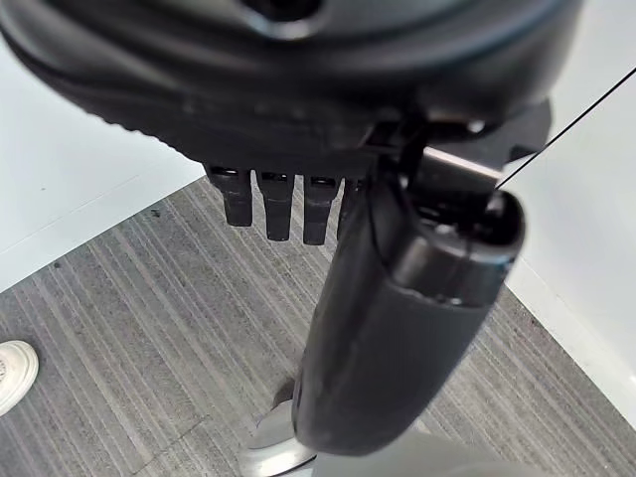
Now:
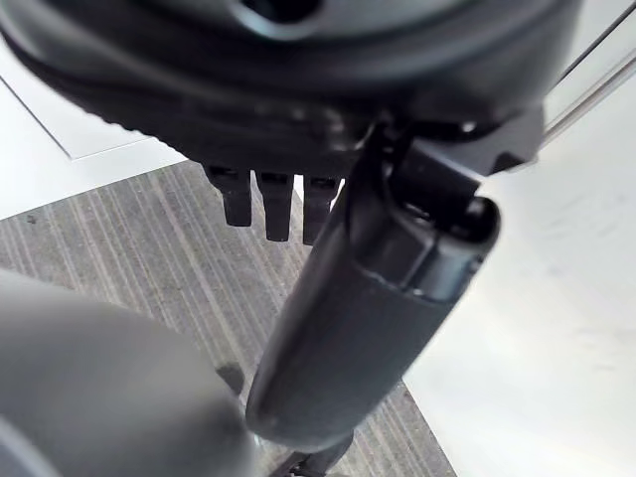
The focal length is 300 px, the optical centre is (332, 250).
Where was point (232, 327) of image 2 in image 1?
hidden
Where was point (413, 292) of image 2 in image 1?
on the gripper
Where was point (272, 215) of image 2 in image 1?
on the gripper
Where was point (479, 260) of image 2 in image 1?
on the gripper
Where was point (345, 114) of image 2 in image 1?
on the gripper
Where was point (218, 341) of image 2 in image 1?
hidden
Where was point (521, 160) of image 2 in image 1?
on the gripper
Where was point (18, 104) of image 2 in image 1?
hidden
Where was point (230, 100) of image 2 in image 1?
on the gripper
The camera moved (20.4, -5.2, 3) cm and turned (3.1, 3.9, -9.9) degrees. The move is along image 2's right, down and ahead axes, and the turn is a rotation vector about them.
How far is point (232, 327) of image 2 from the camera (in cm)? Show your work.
Match in image 1: hidden, so can't triangulate
Depth by eye ~ 61.2 cm
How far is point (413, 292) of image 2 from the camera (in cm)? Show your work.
Match in image 1: it moves with the camera, so can't triangulate
Depth by eye ~ 5.2 cm
